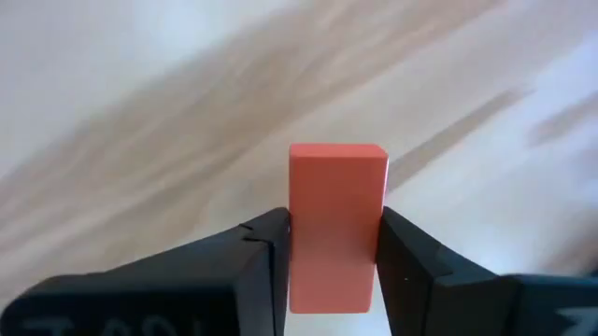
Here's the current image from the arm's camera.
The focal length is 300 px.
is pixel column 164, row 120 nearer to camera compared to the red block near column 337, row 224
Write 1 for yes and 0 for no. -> 0
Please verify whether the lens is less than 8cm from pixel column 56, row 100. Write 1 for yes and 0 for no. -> 0
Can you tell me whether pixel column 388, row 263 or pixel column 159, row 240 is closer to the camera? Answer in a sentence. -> I'd say pixel column 388, row 263.
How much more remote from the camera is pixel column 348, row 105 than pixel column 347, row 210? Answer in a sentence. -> That's about 4cm.
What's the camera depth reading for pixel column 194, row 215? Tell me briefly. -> Estimated at 14cm.
